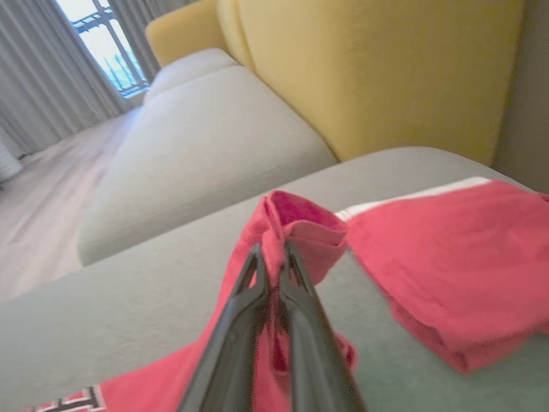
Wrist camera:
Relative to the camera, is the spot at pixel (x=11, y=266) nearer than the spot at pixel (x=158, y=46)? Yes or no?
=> yes
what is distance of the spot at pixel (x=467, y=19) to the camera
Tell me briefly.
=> The distance from the camera to the spot at pixel (x=467, y=19) is 402 mm.
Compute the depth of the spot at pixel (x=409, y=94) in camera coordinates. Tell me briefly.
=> The distance from the camera to the spot at pixel (x=409, y=94) is 451 mm.
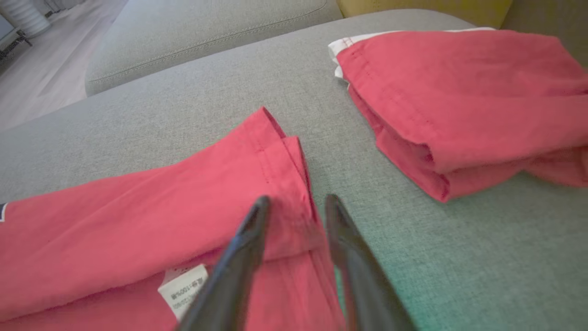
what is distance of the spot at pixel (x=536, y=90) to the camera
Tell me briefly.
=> The distance from the camera to the spot at pixel (x=536, y=90) is 127 mm.
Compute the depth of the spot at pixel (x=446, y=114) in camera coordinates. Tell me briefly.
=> The distance from the camera to the spot at pixel (x=446, y=114) is 117 mm.
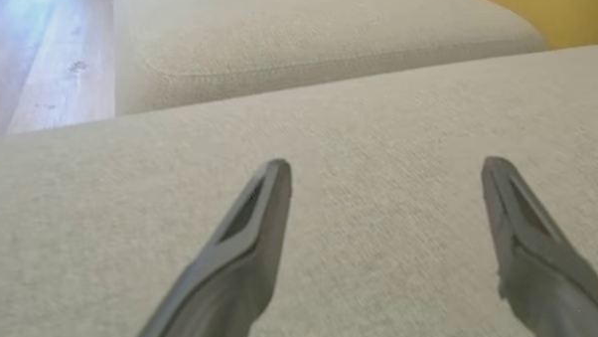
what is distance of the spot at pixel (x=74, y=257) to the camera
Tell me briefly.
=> The distance from the camera to the spot at pixel (x=74, y=257) is 203 mm.
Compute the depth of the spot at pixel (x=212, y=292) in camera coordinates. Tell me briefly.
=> The distance from the camera to the spot at pixel (x=212, y=292) is 77 mm.
